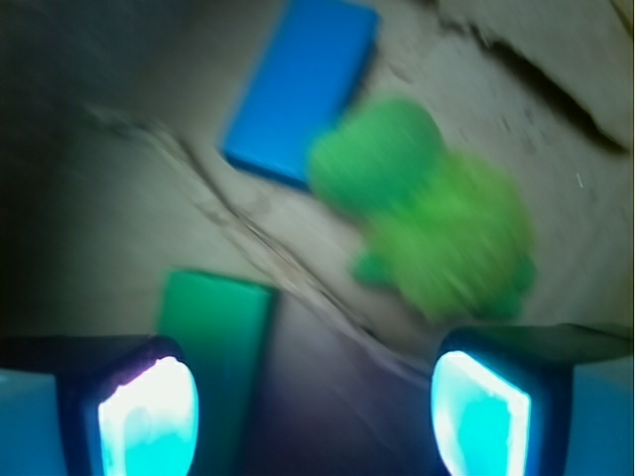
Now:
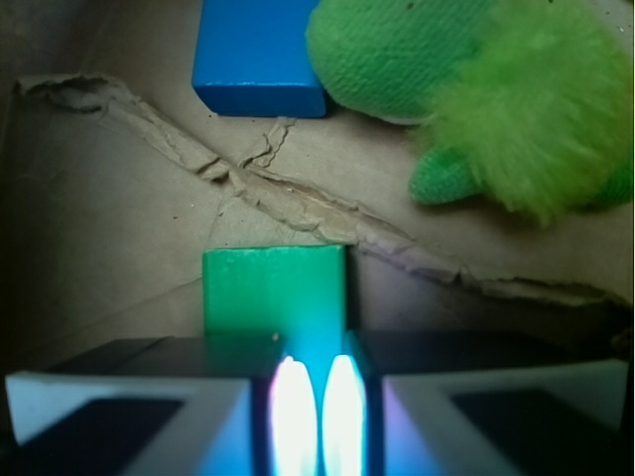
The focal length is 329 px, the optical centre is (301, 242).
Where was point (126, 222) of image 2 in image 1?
[140, 227]
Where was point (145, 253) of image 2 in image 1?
[147, 254]
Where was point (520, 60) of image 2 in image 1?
[433, 214]
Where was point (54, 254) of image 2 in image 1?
[75, 233]
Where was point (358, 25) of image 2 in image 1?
[338, 160]
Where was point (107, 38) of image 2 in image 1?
[165, 77]
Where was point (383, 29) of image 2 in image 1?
[353, 168]
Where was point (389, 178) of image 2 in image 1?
[342, 253]
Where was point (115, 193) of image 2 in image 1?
[138, 203]
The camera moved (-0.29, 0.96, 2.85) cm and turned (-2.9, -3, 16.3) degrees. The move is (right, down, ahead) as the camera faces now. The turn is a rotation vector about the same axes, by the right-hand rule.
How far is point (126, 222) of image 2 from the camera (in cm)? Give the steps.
Match in image 1: (140, 227)
Lens distortion: small
Without the rotation = (140, 227) rotated by (2.9, 3, -16.3) degrees = (160, 253)
Disparity in x = 160 - 126 = 34 px
Pixels from centre = 160 - 301 = -141 px
Depth = (focal length * move right - pixels from centre * move ahead) / disparity = (329 * (-0.29) - (-141) * 2.85) / 34 = (-95.41 - (-401.85)) / 34 = 306.44 / 34 = 9.0 cm
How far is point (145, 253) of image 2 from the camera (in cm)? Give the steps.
Match in image 1: (147, 254)
Lens distortion: small
Without the rotation = (147, 254) rotated by (2.9, 3, -16.3) degrees = (175, 277)
Disparity in x = 175 - 145 = 30 px
Pixels from centre = 175 - 301 = -126 px
Depth = (focal length * move right - pixels from centre * move ahead) / disparity = (329 * (-0.29) - (-126) * 2.85) / 30 = (-95.41 - (-359.1)) / 30 = 263.69 / 30 = 8.8 cm
